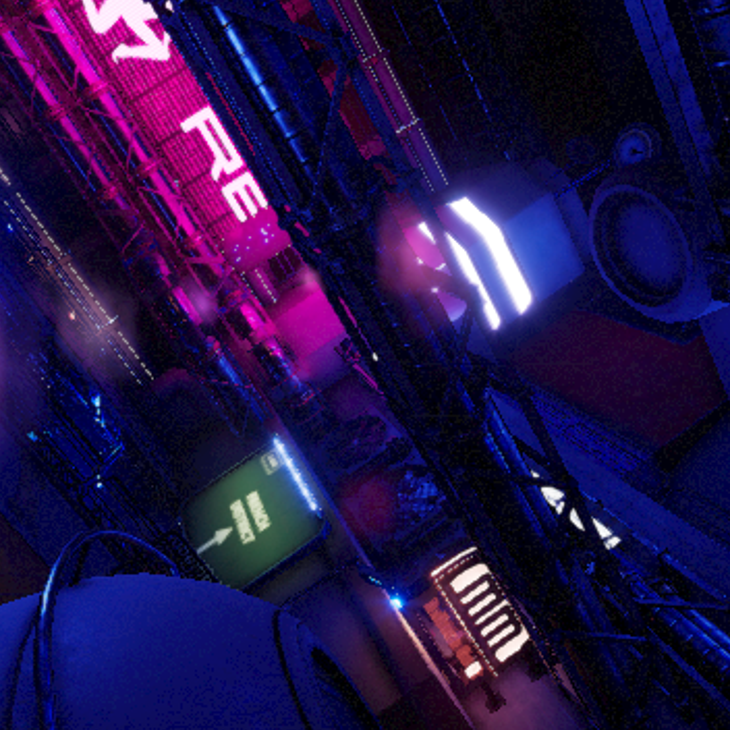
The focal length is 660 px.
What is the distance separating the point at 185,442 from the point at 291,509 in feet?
40.8

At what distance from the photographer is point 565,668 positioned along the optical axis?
18411 mm

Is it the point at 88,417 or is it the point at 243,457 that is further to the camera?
the point at 243,457

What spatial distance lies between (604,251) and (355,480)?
1454 cm

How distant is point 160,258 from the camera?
1278 inches

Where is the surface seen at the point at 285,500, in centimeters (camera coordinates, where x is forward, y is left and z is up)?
(2732, 342, -534)

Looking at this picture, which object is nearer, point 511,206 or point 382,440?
point 382,440

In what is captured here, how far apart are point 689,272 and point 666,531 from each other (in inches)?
333

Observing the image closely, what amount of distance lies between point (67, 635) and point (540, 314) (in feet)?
155

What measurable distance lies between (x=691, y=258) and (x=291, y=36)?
1692cm

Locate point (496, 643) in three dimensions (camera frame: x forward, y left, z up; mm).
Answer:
(20405, -3439, -7644)

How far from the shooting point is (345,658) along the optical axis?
21031mm

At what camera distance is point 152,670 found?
18.9 ft

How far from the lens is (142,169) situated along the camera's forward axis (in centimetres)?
3535

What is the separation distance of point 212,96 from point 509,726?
741 inches

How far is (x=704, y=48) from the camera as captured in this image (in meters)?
6.14

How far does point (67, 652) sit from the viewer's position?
5823 mm

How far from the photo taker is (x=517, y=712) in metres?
21.0

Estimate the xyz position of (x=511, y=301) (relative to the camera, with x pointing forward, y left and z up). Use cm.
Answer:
(4365, -885, 424)

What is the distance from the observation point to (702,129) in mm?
6363

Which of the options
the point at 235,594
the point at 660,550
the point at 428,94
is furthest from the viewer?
the point at 428,94

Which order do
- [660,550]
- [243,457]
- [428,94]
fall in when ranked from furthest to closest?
[428,94] > [243,457] > [660,550]

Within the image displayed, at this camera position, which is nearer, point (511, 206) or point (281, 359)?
point (281, 359)
